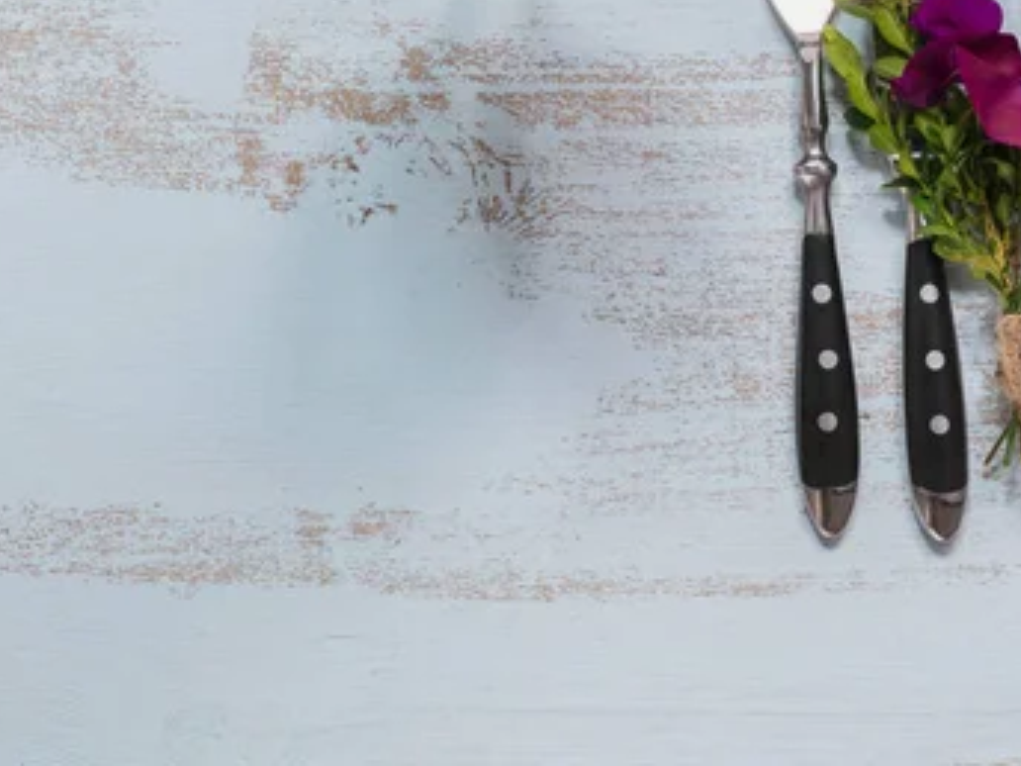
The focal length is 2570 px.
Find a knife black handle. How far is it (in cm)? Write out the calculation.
Position in the image: (930, 375)
Edge pixels: (921, 239), (939, 491)
Span in pixels = √((939 - 921)² + (491 - 239)²) = 253 px
Real span ≈ 7.0 cm
Depth = focal length × real span / span in pixels = 2570 × 7.0 / 253 = 71.1 cm
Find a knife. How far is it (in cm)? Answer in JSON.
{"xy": [924, 268], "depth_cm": 71.5}
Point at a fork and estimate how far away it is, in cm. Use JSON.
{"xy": [802, 19], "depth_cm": 73.0}
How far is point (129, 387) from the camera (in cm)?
72.7
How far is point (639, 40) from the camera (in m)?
0.739
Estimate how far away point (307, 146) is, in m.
0.735
